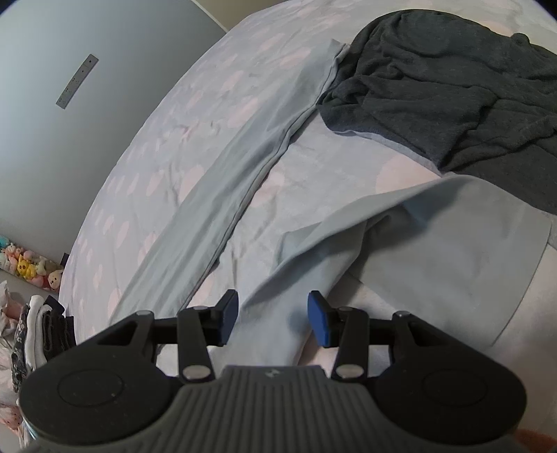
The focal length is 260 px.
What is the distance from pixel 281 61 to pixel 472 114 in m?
0.381

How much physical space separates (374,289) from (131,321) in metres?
0.159

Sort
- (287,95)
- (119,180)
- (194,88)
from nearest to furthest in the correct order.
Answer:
(287,95), (194,88), (119,180)

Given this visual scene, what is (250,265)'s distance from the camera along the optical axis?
10.25 inches

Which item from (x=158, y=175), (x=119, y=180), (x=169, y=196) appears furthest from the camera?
(x=119, y=180)

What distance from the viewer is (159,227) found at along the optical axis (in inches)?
16.74

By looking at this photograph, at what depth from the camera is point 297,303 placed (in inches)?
7.73

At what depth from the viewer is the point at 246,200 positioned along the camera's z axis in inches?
11.79

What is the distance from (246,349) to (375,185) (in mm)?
182

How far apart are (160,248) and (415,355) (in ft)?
1.314

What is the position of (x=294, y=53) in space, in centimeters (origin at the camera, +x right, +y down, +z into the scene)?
(3.9, -33.8, 40.5)

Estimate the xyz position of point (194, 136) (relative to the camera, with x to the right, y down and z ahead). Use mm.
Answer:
(-162, -199, 492)

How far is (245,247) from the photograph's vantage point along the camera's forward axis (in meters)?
0.275

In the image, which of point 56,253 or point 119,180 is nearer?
point 119,180

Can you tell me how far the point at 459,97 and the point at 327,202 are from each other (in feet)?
0.536

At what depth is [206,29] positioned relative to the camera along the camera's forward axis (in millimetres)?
1358

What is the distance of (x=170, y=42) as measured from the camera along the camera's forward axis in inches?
51.54

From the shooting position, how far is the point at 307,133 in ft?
0.950

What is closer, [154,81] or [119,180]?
[119,180]

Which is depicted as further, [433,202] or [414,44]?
[414,44]

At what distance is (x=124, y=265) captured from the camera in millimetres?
466

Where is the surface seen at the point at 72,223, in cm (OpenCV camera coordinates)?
(-157.9, -8.4, 160.7)

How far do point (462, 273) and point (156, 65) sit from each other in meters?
1.919
